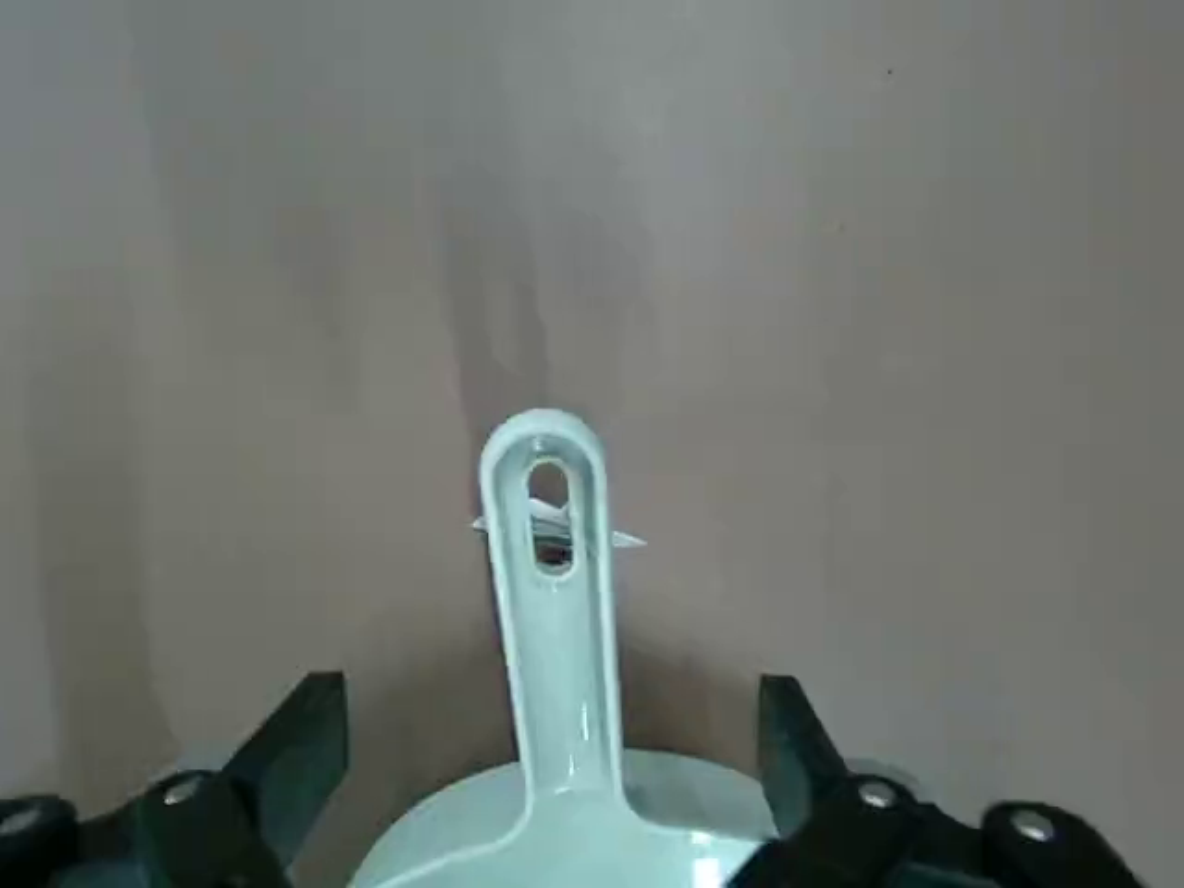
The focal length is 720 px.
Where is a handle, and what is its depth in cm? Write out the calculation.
Location: (552, 609)
Edge pixels: (500, 617), (613, 602)
Size in pixels = √((613 − 500)² + (617 − 602)²) = 114 px
True size ≈ 3.3 cm
Distance from the camera = focal length × true size ÷ size in pixels = 720 × 3.3 ÷ 114 = 20.8 cm
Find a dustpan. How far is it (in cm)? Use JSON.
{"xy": [589, 813], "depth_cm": 22.3}
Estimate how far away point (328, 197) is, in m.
0.252
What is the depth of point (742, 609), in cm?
27.2
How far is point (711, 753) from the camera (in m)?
0.278
